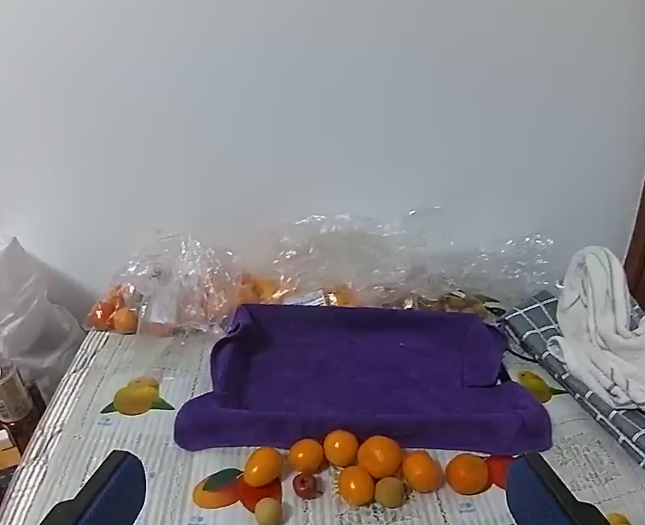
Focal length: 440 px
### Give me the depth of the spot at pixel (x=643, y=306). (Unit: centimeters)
69.5 cm

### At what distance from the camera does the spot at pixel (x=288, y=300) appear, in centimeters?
60.3 cm

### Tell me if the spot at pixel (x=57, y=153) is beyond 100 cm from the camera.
no

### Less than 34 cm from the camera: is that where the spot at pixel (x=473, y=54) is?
no

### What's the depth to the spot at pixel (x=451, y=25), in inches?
22.1 in

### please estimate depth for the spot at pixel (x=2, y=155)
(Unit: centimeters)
59.2 cm

